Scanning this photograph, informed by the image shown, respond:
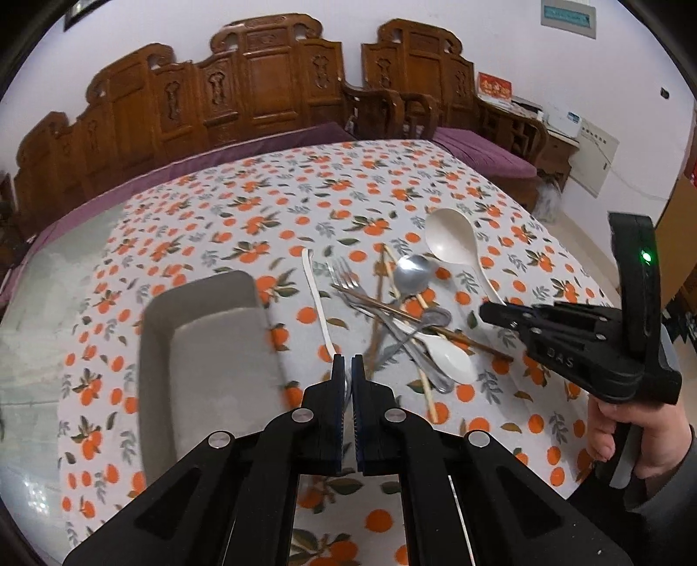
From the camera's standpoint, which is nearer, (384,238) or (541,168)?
(384,238)

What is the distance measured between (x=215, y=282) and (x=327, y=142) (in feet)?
3.025

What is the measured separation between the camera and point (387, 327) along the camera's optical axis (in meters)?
0.267

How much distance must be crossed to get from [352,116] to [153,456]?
125.8cm

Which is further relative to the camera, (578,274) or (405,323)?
(578,274)

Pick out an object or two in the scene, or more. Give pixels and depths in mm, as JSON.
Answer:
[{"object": "heaped utensils", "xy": [405, 322], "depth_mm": 269}, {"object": "tray", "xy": [204, 348], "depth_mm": 240}, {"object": "tablecloth", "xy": [349, 196], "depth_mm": 429}]

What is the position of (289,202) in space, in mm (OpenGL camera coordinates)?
(-97, 156, -418)

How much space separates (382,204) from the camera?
1.365 feet

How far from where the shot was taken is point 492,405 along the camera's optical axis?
210 mm

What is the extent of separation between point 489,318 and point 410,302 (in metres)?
0.098

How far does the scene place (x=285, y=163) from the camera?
1.746 ft

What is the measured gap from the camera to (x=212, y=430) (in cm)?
19.0

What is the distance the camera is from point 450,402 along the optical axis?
21.5 centimetres

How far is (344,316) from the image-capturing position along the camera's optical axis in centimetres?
27.5

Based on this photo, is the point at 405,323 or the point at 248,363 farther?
the point at 405,323

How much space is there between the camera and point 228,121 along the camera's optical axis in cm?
94.0

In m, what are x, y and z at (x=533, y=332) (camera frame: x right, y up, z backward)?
(0.119, -0.023, -0.141)

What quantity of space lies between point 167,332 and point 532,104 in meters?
2.156
